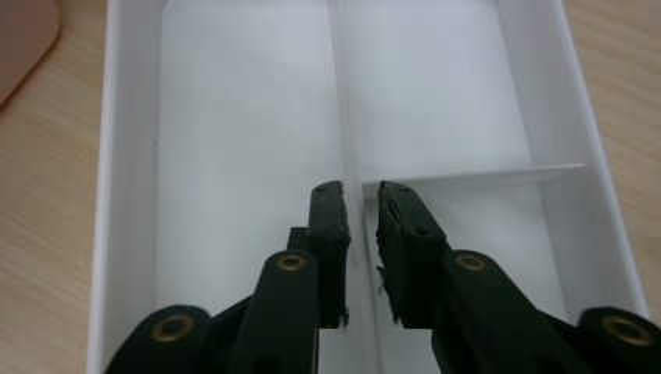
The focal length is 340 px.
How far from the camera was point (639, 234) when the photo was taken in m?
0.13

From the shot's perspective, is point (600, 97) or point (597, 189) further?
point (600, 97)

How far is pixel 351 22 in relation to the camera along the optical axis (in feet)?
0.48

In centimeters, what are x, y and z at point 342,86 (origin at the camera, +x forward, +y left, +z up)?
(13.5, -0.5, 4.0)

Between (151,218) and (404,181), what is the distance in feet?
0.30

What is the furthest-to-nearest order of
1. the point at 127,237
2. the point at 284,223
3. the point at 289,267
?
the point at 284,223 → the point at 127,237 → the point at 289,267

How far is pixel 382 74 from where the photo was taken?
14.3cm

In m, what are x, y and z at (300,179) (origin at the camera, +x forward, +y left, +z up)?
(0.132, 0.012, 0.003)

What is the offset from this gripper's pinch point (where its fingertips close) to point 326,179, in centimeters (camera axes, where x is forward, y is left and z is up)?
(2.0, 1.0, 0.9)

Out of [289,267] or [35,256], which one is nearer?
[289,267]

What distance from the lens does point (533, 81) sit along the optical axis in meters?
0.13

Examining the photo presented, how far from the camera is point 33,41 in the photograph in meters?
0.13

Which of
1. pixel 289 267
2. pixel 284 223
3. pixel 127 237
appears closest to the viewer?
pixel 289 267

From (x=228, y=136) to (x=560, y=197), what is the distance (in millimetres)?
129

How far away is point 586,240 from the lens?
116 millimetres

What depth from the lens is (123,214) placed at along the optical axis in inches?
4.24

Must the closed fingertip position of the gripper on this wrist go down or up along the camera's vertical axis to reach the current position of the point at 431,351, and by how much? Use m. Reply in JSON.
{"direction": "down", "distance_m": 0.052}

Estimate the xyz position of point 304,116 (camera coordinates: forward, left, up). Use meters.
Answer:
(0.138, 0.010, 0.029)

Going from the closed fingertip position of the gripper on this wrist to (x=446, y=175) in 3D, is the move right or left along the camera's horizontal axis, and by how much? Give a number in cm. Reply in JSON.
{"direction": "right", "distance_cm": 3.3}

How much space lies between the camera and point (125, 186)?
109 mm

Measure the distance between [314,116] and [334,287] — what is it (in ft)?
0.27

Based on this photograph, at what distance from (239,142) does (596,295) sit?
13.2cm

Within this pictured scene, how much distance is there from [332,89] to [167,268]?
94mm

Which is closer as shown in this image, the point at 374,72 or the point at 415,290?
the point at 415,290

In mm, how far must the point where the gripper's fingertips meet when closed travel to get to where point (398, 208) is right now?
31

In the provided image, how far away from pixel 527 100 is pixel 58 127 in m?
0.19

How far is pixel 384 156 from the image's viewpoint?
0.14 metres
